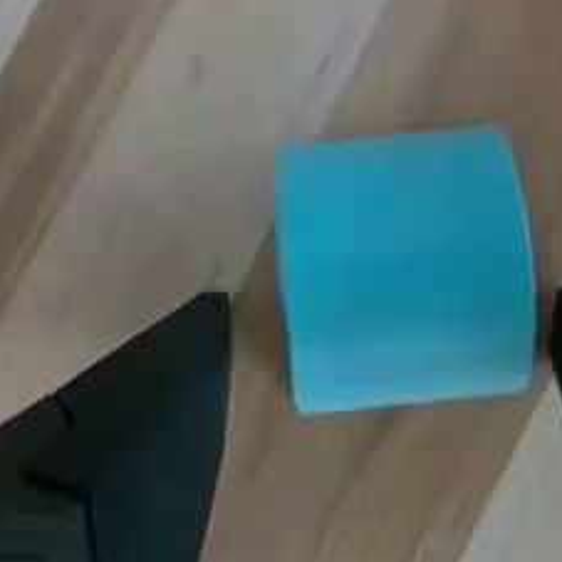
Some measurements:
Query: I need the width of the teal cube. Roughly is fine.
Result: About 3 cm
